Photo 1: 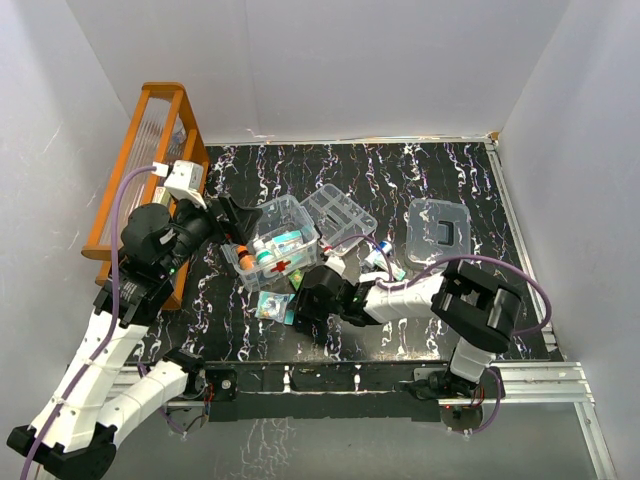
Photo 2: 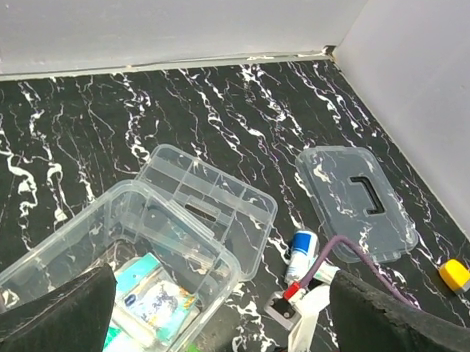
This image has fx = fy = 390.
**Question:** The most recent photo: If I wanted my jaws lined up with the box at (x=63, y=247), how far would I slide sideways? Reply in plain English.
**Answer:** The off-center distance of the box at (x=63, y=247) from the gripper centerline is 15.8cm left.

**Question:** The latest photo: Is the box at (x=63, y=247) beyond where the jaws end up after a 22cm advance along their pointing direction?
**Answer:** no

